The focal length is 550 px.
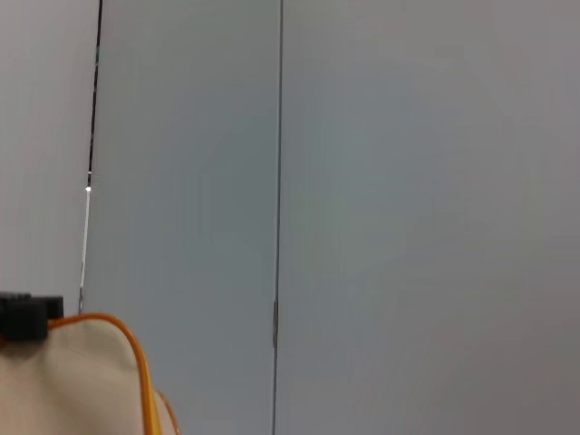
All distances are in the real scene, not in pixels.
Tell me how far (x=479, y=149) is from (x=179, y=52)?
0.45 meters

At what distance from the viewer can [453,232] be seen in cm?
48.8

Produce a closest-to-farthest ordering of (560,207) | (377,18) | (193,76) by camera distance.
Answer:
1. (560,207)
2. (377,18)
3. (193,76)

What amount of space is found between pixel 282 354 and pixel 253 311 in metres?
0.06

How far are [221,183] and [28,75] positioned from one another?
38.0 cm

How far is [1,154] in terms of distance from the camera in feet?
2.58

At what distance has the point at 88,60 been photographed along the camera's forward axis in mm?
897

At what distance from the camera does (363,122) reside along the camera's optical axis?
553 mm

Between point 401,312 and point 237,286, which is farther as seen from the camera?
point 237,286

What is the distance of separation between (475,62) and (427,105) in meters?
0.06

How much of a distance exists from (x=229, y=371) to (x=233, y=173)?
229mm

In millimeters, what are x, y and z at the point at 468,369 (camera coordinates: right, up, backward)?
(145, -127, -466)

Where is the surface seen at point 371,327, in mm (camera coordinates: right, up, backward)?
(71, -103, -517)

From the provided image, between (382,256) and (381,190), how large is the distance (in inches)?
2.49

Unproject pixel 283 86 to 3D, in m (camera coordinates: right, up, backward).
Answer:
(-0.015, 0.151, -0.625)

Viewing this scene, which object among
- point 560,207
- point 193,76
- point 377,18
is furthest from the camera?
point 193,76

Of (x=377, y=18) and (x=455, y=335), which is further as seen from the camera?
(x=377, y=18)

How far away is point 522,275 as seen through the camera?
45.7 cm

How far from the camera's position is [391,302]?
509 mm

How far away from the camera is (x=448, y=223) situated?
49.2 cm

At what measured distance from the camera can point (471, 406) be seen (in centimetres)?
45.9

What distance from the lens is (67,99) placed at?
34.10 inches

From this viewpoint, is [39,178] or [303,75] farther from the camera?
[39,178]
